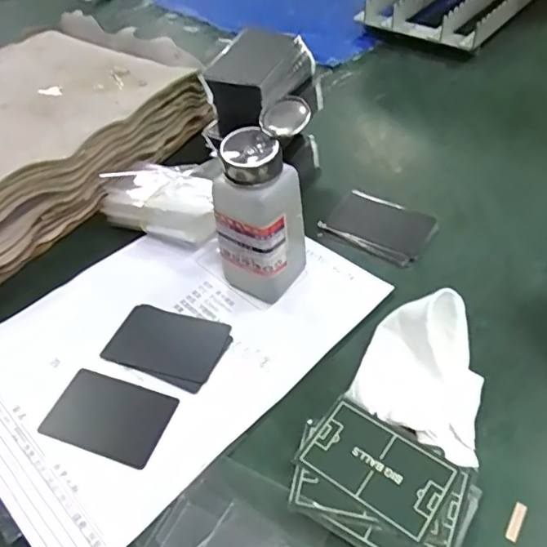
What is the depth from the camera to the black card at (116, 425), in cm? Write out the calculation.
Opposite edges: (58, 398), (161, 436)
Actual span across the view ≈ 7.6 cm
Span in the image = √((161 - 58)² + (436 - 398)²) = 110 px
Focal length ≈ 540 px
Distance = focal length · actual span / span in the image = 540 · 7.6 / 110 = 37.3 cm
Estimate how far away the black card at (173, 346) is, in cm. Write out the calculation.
Opposite edges: (121, 325), (219, 360)
Actual span across the view ≈ 7.9 cm
Span in the image = √((219 - 121)² + (360 - 325)²) = 104 px
Distance = focal length · actual span / span in the image = 540 · 7.9 / 104 = 41.0 cm
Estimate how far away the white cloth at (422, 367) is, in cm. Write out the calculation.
Opposite edges: (449, 288), (449, 461)
Actual span across the view ≈ 11.2 cm
Span in the image = 461 - 288 = 173 px
Distance = focal length · actual span / span in the image = 540 · 11.2 / 173 = 35.0 cm
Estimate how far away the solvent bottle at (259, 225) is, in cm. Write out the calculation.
Opposite edges: (249, 126), (268, 303)
Actual span across the view ≈ 13.2 cm
Span in the image = √((268 - 249)² + (303 - 126)²) = 178 px
Distance = focal length · actual span / span in the image = 540 · 13.2 / 178 = 40.0 cm
